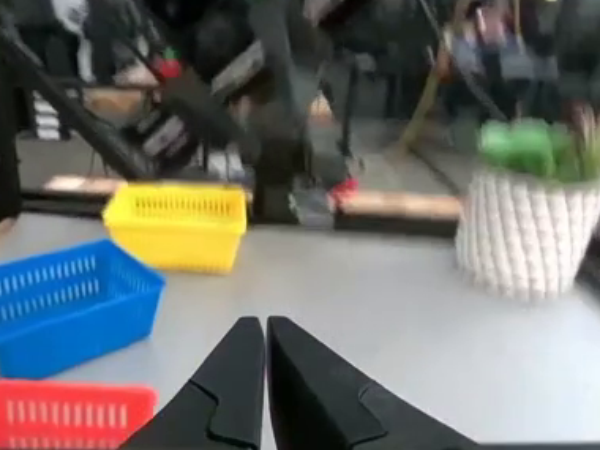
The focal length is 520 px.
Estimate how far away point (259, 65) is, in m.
0.303
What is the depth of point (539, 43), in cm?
377.8
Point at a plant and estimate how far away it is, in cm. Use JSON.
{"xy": [561, 152], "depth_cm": 52.7}
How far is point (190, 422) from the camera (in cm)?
6.4
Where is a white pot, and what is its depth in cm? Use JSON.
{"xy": [529, 215], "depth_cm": 52.0}
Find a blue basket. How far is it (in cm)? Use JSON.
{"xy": [24, 305], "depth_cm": 46.7}
